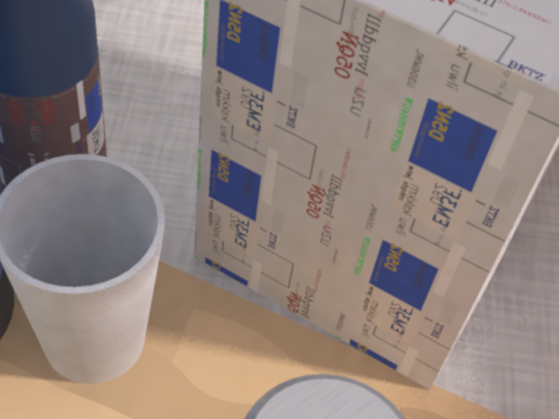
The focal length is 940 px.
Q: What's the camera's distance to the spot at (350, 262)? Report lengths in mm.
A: 439 mm or so.
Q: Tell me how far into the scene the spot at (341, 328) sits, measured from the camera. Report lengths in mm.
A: I'd estimate 483 mm.
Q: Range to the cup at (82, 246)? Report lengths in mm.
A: 458 mm.
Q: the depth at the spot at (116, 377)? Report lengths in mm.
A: Looks like 466 mm.
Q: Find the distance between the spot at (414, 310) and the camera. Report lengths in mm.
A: Maybe 438 mm.
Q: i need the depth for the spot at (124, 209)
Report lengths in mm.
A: Approximately 433 mm.
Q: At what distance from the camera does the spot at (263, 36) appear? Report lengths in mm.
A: 365 mm from the camera.
